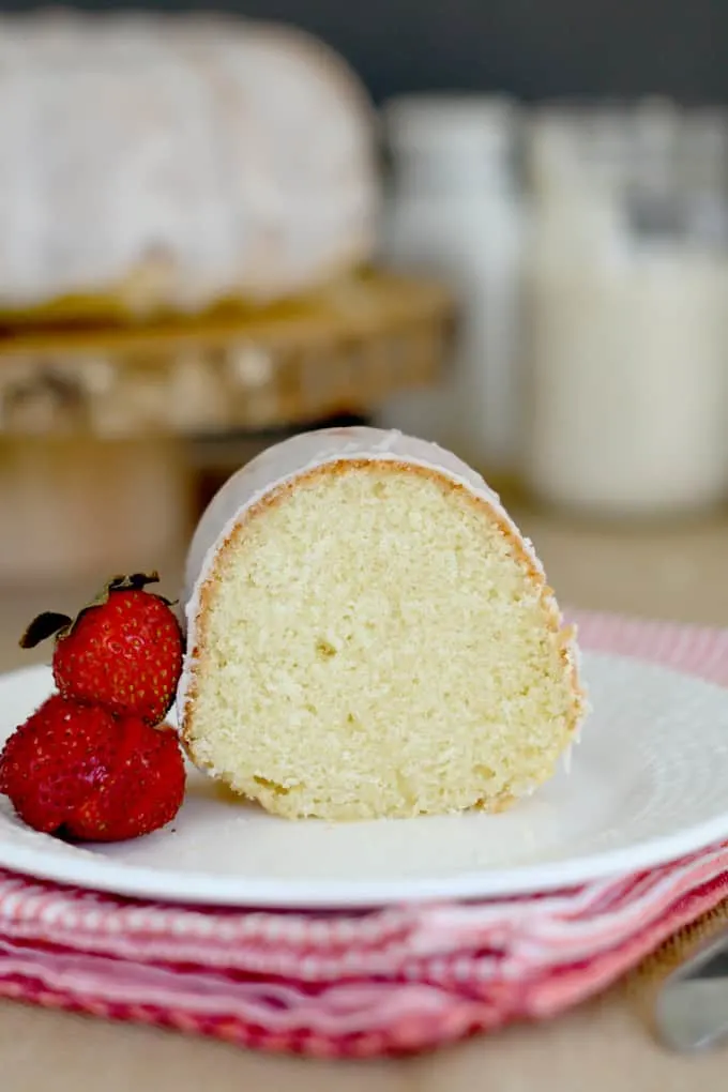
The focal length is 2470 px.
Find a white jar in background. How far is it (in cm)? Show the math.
Location: (469, 256)
Edge pixels: (446, 95), (489, 475)
Size in the image = sqrt((489 - 446)^2 + (475 - 95)^2) = 382 px
Real size: about 14.9 cm
Distance = focal length * real size / size in the image = 2470 * 14.9 / 382 = 96.3 cm
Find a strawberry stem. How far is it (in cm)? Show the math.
Location: (67, 623)
Edge pixels: (19, 641), (157, 572)
Size in the image = sqrt((157 - 19)^2 + (641 - 572)^2) = 154 px
Real size: about 3.1 cm
Distance = focal length * real size / size in the image = 2470 * 3.1 / 154 = 49.7 cm
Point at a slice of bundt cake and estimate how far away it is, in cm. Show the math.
Location: (372, 635)
Edge pixels: (217, 497), (535, 785)
Size in the image = sqrt((535 - 217)^2 + (785 - 497)^2) = 429 px
Real size: about 9.0 cm
Distance = focal length * real size / size in the image = 2470 * 9.0 / 429 = 51.8 cm
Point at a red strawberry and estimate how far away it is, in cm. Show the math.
Location: (117, 650)
Edge pixels: (34, 620), (179, 672)
Size in the image = sqrt((179 - 34)^2 + (672 - 620)^2) = 154 px
Real size: about 3.1 cm
Distance = focal length * real size / size in the image = 2470 * 3.1 / 154 = 49.7 cm
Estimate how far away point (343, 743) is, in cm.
52.2
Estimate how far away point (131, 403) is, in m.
0.720
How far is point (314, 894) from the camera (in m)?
0.449
